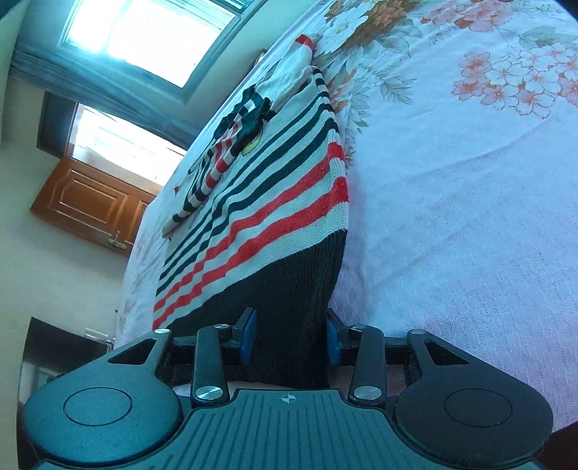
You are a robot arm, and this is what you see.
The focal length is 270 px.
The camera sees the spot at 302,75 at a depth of 31.1 cm.
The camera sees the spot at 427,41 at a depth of 17.0 cm.
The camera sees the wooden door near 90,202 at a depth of 213.2 cm.
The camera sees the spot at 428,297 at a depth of 12.0 cm.
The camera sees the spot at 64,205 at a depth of 190.9 cm.
